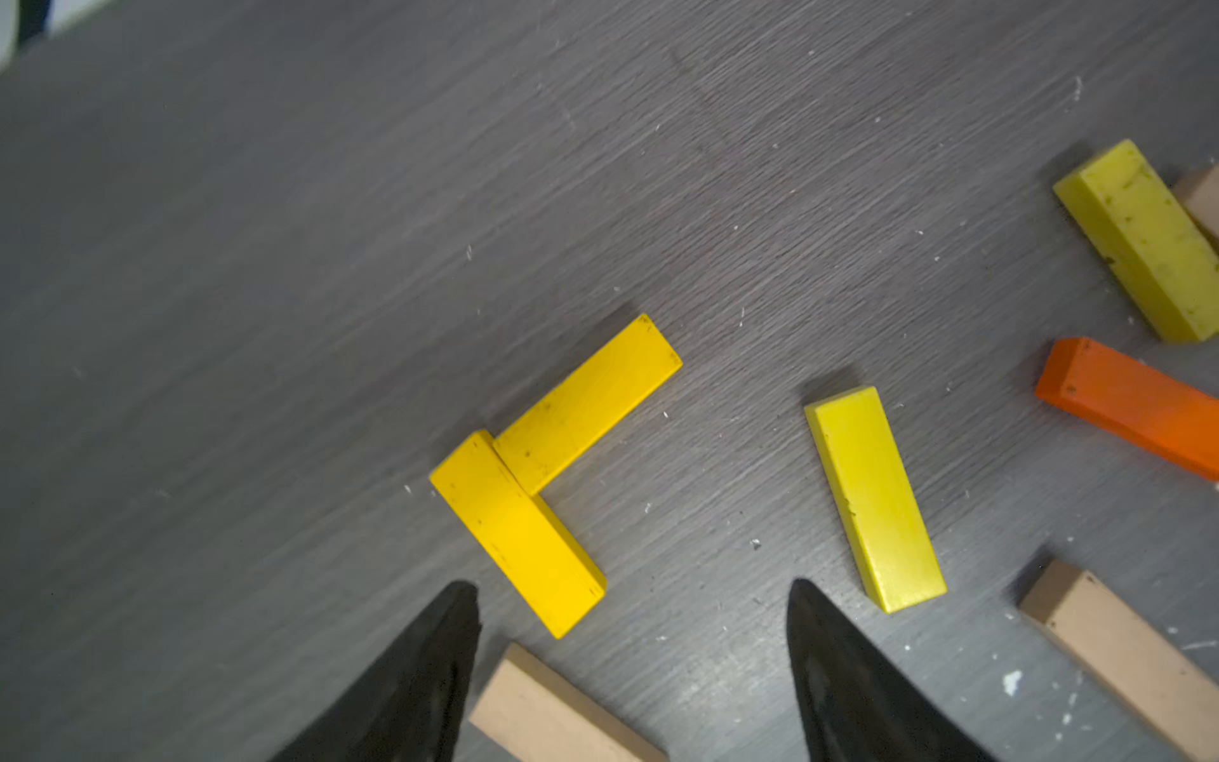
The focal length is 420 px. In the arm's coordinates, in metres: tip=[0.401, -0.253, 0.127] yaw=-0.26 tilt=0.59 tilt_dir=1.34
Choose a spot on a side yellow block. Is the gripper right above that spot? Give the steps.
Side yellow block: at (552, 573)
Going straight down, the gripper lands at: (625, 509)
Gap right in the picture ≈ -0.031 m
Gap up in the picture ≈ -0.022 m
Picture right, in the arm's axes = (cos(yaw), sin(yaw)) = (cos(-0.26), sin(-0.26)) = (0.966, -0.257)
Picture up, in the arm's axes = (-sin(yaw), cos(yaw)) = (0.257, 0.966)
Move = gap right · picture right + gap up · picture up = -0.031 · (0.966, -0.257) + (-0.022) · (0.257, 0.966) = (-0.036, -0.013) m
Target = tip + move = (0.401, -0.253) + (-0.036, -0.013) = (0.365, -0.266) m
Length of the move = √((-0.036)² + (-0.013)²) = 0.038 m
Lined up (within 0.02 m)? 0.038 ≥ 0.02, so no
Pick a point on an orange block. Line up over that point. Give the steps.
Orange block: at (1094, 382)
Going straight down, the gripper lands at: (625, 509)
Gap right in the picture ≈ 0.206 m
Gap up in the picture ≈ 0.053 m
Picture right, in the arm's axes = (cos(yaw), sin(yaw)) = (cos(-0.26), sin(-0.26)) = (0.966, -0.257)
Picture up, in the arm's axes = (-sin(yaw), cos(yaw)) = (0.257, 0.966)
Move = gap right · picture right + gap up · picture up = 0.206 · (0.966, -0.257) + 0.053 · (0.257, 0.966) = (0.213, -0.002) m
Target = tip + move = (0.401, -0.253) + (0.213, -0.002) = (0.614, -0.255) m
Length of the move = √(0.213² + (-0.002)²) = 0.213 m
Lined up before the move (within 0.02 m)? 0.213 ≥ 0.02, so no
